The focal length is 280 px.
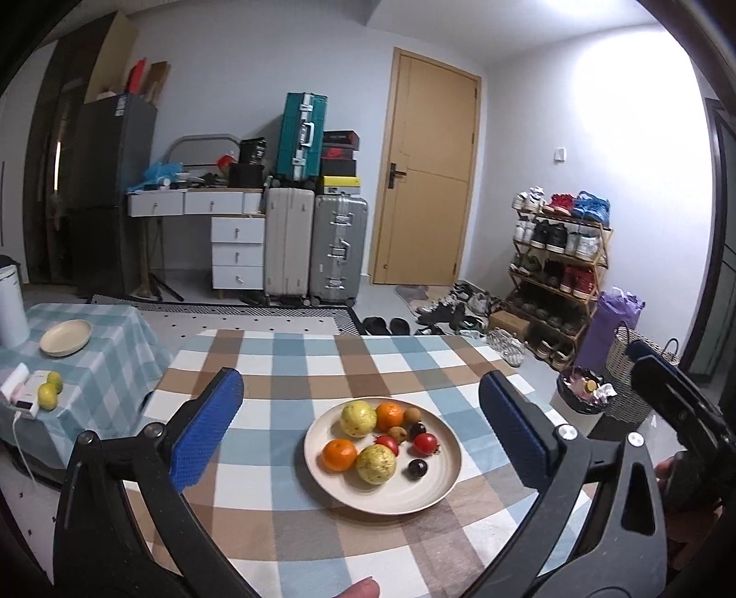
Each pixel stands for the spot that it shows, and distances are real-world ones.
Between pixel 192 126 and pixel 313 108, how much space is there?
112.2 cm

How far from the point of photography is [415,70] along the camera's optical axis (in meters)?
2.484

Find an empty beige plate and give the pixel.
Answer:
[66,337]

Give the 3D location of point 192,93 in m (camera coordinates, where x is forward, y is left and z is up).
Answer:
(1.758, 1.519, 1.761)

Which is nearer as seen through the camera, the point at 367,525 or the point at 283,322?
the point at 367,525

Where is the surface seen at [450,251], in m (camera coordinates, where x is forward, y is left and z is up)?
(3.447, -1.135, 0.469)

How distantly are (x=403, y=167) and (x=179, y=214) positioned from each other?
2287 millimetres

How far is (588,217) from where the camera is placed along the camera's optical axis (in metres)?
1.395

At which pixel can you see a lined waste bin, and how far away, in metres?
(580,396), 0.789 metres

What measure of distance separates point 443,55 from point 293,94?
216.8 cm

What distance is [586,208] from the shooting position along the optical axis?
1436 mm

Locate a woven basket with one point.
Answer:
(619,357)

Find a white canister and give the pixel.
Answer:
(12, 303)

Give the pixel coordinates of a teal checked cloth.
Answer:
(106, 368)

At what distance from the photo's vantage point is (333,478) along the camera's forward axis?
0.330 metres

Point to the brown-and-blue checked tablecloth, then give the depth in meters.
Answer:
[276, 368], 0.578 meters

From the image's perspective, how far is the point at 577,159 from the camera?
1766mm

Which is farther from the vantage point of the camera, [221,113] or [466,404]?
[221,113]

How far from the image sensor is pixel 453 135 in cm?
292.2

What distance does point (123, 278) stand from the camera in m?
1.484

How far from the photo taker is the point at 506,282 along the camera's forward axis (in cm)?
277.7

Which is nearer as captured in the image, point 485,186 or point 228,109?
point 228,109

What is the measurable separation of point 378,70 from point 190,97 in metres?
1.912
